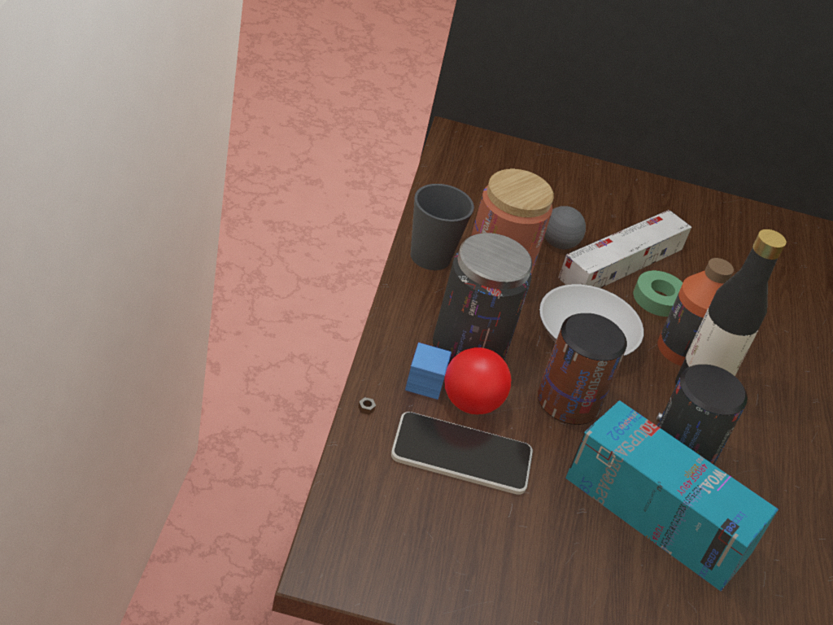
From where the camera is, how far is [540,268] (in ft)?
5.147

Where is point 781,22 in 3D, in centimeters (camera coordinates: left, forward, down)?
(-49.4, 165.6, -39.3)

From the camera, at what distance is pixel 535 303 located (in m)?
1.515

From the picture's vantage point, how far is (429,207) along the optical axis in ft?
5.002

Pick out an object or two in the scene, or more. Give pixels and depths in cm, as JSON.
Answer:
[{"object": "jar", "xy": [483, 295], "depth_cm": 131.7}, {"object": "block", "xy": [428, 370], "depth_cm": 133.4}]

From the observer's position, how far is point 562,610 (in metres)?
1.180

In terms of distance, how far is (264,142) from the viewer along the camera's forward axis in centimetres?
317.6

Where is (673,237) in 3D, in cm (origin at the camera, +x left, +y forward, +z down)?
(-34.0, 161.2, -9.9)

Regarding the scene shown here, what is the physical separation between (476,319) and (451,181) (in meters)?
0.384

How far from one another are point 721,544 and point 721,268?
35.1 cm

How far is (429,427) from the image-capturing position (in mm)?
1315

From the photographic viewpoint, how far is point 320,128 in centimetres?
327.4

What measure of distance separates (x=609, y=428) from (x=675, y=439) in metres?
0.071

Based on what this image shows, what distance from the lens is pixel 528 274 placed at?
1327 mm

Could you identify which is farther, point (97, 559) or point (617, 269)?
point (97, 559)

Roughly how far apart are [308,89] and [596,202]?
6.056 feet

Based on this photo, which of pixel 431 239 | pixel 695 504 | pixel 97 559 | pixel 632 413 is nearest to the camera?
pixel 695 504

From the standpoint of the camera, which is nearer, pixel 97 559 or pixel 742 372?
pixel 742 372
